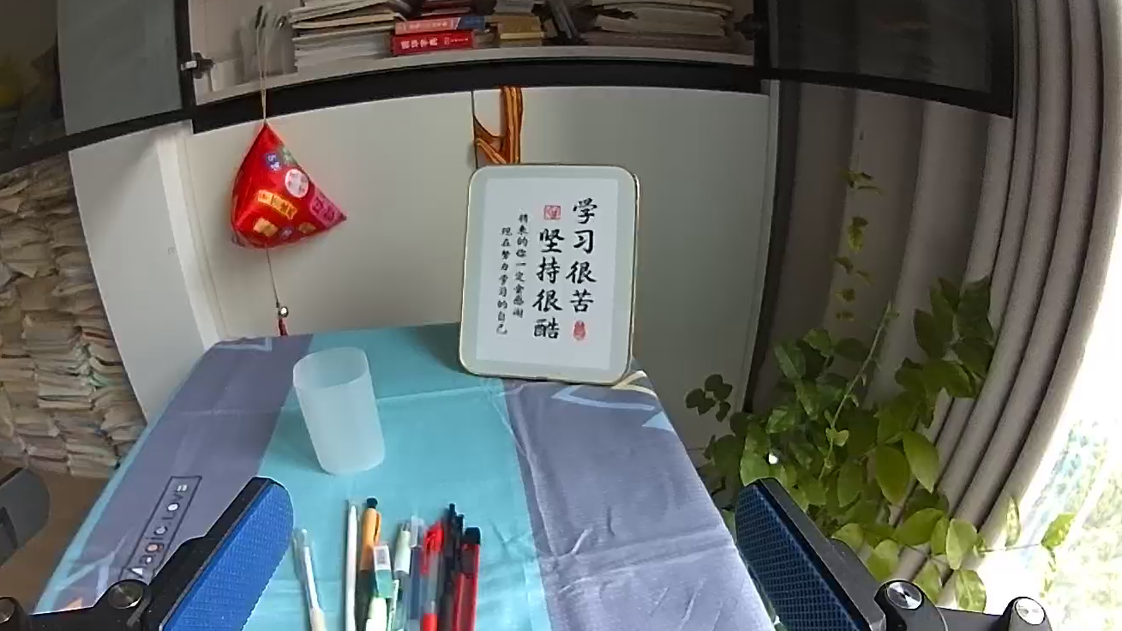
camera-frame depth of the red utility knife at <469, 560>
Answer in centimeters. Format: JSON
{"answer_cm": 35.6}
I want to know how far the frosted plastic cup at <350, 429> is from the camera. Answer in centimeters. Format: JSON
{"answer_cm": 43.8}
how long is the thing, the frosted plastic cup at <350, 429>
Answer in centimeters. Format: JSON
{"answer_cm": 11.7}
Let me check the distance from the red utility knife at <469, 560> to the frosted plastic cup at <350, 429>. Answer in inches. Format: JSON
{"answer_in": 6.3}
